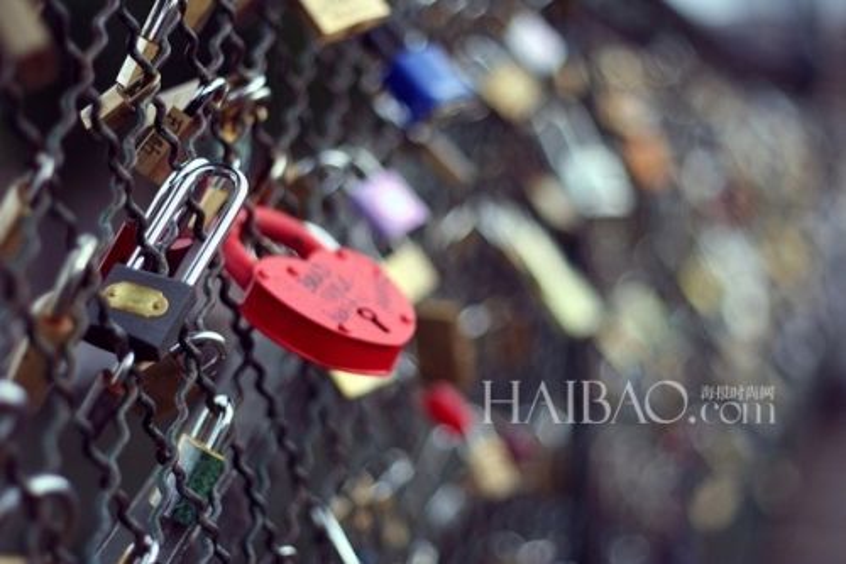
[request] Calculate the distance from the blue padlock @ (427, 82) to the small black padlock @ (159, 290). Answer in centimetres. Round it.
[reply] Roughly 37 centimetres in a straight line.
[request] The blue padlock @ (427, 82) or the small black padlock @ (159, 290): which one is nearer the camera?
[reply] Going with the small black padlock.
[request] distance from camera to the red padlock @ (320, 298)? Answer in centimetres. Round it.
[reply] Roughly 87 centimetres.
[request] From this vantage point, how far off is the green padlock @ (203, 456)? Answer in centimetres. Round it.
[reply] About 83 centimetres from the camera.
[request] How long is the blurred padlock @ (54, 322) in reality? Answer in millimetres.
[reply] Somewhere around 58 millimetres.
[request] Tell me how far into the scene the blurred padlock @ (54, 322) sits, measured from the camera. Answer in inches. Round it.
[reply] 29 inches from the camera.
